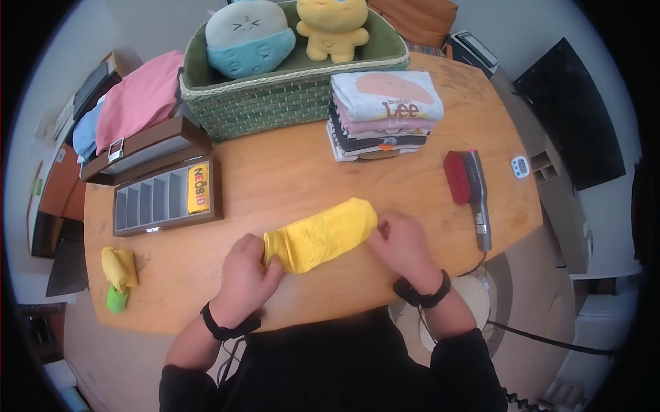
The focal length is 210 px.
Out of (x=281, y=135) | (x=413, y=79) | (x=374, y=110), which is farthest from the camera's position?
(x=281, y=135)

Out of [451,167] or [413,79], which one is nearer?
[413,79]

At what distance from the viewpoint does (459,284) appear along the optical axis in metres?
1.09

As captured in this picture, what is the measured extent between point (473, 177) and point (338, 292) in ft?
1.22

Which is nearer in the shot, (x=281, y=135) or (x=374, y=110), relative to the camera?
(x=374, y=110)

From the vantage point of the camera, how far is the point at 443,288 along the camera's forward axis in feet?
0.98

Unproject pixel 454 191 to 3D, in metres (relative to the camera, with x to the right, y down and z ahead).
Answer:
(0.294, -0.046, 0.424)

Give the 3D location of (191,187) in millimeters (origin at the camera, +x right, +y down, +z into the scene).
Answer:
(-257, -45, 336)

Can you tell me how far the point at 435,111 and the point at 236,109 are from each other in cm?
33.9

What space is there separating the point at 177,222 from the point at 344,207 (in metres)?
0.33

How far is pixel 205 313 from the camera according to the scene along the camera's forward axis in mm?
266

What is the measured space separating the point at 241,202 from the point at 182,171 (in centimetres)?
14.2

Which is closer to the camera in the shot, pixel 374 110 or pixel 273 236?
pixel 374 110

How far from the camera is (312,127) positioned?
1.375 feet

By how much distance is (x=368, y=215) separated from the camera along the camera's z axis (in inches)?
14.84

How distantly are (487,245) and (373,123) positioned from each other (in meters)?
0.40

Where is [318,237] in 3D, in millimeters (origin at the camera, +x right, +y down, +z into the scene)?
(-16, 46, 377)

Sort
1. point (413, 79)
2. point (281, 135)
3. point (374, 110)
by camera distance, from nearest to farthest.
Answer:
point (374, 110)
point (413, 79)
point (281, 135)

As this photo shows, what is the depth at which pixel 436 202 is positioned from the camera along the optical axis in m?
0.42

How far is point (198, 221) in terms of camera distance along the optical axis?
0.33 meters

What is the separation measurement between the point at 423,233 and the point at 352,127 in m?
0.20

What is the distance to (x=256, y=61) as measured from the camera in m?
0.37

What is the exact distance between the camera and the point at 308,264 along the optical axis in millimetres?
366
